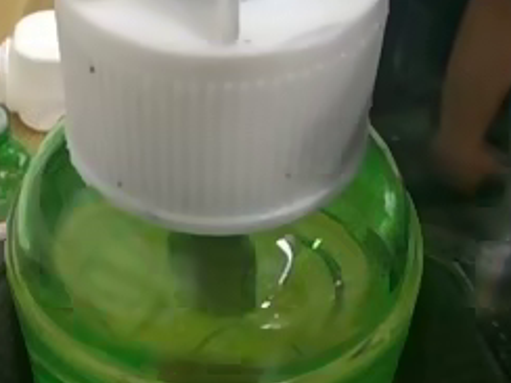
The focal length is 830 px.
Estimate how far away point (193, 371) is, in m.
0.07
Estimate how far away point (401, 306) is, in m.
0.08
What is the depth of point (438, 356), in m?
0.08
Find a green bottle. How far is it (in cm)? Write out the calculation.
Position in the image: (212, 373)
Edge pixels: (19, 316), (407, 326)
Size in pixels = sqrt((407 - 19)^2 + (326 - 316)^2) = 388 px
Real size: about 3.6 cm
Depth = focal length * real size / size in pixels = 830 * 3.6 / 388 = 7.7 cm
